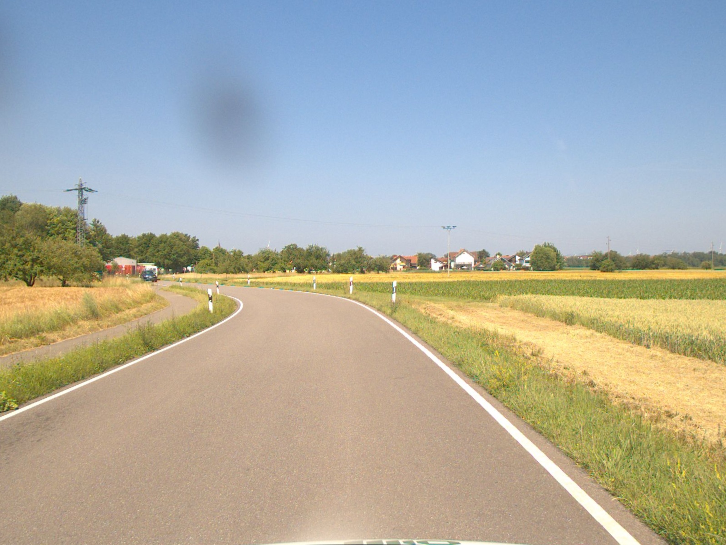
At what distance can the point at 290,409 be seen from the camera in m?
8.10

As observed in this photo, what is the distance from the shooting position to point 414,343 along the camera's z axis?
48.8 feet

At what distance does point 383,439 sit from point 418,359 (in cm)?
580

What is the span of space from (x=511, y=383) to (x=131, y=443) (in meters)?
4.41

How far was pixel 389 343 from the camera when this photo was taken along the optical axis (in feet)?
49.8

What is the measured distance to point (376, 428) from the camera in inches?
276

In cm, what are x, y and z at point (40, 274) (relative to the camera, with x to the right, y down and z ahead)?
(-3238, 14, 7349)

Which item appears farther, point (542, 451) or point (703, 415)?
point (703, 415)

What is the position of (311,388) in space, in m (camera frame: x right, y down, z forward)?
(-0.67, 1.43, 9.45)

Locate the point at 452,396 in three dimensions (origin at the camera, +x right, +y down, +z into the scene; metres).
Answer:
(1.07, 1.41, 8.71)

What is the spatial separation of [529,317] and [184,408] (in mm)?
25834

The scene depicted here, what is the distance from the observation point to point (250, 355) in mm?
13779

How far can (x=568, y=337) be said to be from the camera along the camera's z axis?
23314 millimetres

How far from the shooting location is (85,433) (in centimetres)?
732

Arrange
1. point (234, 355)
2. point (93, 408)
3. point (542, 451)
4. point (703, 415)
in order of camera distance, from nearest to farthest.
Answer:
point (542, 451) → point (93, 408) → point (703, 415) → point (234, 355)

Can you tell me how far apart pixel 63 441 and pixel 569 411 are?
4812mm

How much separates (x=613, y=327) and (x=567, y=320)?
16.3 ft

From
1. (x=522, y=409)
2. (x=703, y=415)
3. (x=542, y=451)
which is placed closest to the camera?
(x=542, y=451)

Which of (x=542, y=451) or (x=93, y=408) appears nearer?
(x=542, y=451)

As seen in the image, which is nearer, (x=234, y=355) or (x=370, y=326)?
(x=234, y=355)

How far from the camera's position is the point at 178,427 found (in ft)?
24.2

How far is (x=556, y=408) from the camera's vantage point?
713cm

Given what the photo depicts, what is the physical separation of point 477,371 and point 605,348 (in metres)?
10.8
